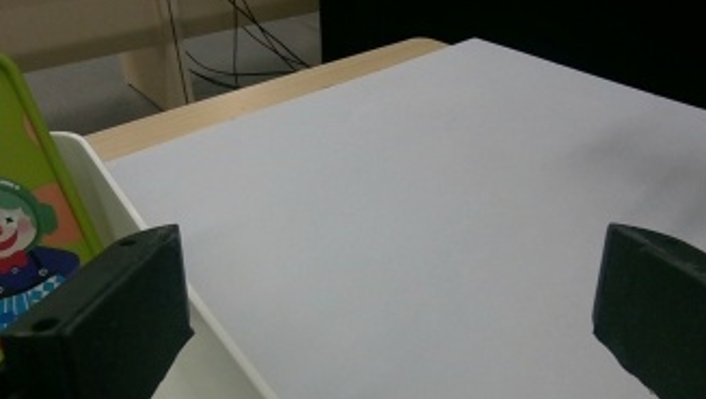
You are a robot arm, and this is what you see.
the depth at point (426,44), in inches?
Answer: 27.9 in, roughly.
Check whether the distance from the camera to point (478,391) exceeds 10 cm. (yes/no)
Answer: yes
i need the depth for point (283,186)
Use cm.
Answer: Its depth is about 36.6 cm.
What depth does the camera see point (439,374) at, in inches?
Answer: I'd estimate 9.4 in.
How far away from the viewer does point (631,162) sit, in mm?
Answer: Roughly 417 mm.
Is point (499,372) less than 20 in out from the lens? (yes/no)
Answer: yes
